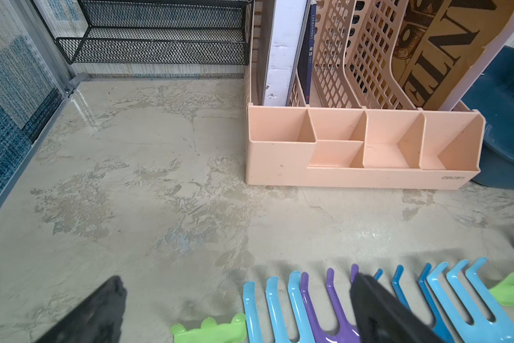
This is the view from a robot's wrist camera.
What's the approach-axis offset to the light blue rake @ (279, 332) from the fingertips in inches? A rough figure will do. 3
In image space from the wrist cam, does the gripper go up or down toward the light blue rake @ (279, 332)? down
